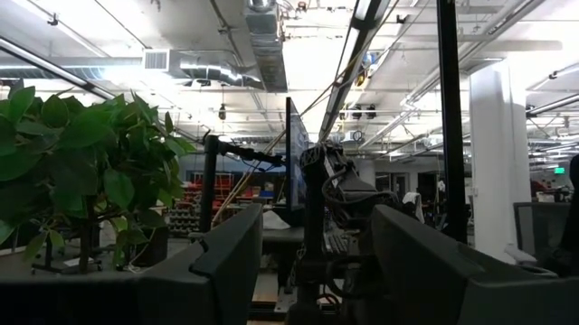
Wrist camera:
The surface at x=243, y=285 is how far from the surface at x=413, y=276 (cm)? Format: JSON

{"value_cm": 4.5}

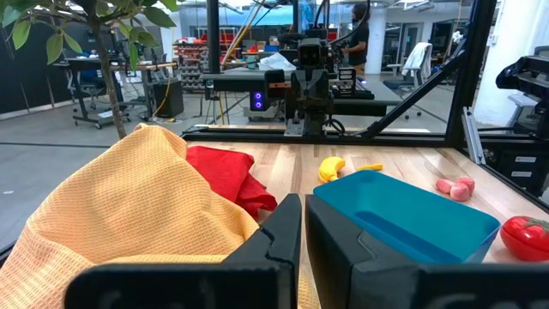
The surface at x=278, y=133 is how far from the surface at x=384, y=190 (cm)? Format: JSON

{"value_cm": 47.6}

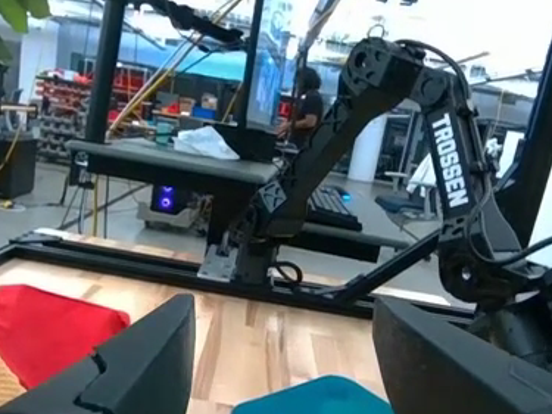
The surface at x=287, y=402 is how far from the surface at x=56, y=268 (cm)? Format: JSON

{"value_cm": 45.9}

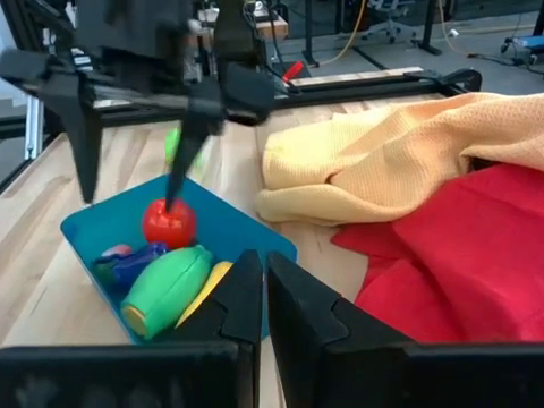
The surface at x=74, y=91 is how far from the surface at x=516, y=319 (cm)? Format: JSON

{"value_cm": 28.6}

